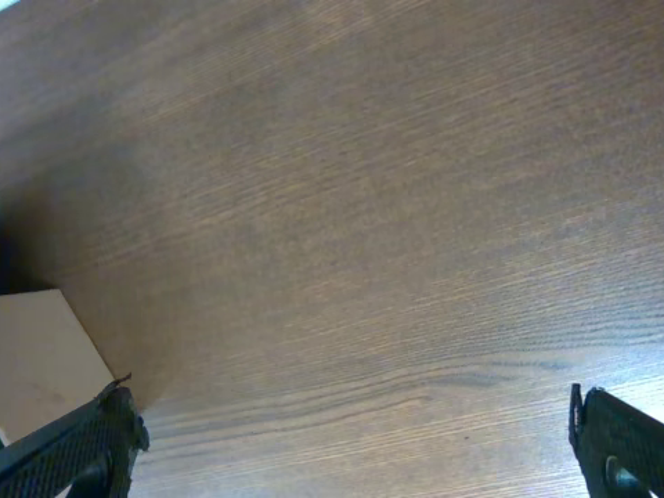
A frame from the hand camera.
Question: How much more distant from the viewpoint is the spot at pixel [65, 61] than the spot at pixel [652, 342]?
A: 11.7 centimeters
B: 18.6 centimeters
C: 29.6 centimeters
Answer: A

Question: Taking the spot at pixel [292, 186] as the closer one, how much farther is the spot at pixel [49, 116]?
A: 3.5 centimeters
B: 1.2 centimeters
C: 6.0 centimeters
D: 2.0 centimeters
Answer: C

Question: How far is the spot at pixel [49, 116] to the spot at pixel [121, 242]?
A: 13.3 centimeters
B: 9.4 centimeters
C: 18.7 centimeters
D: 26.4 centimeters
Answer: A

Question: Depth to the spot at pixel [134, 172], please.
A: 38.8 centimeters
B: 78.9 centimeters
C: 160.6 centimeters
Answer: A

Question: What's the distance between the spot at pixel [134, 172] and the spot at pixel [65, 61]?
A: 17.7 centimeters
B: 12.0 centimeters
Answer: B

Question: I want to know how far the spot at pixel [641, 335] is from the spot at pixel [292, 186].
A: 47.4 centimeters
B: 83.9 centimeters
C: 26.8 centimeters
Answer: C

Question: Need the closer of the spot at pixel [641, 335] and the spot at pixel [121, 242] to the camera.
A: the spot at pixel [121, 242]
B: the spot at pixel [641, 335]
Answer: B

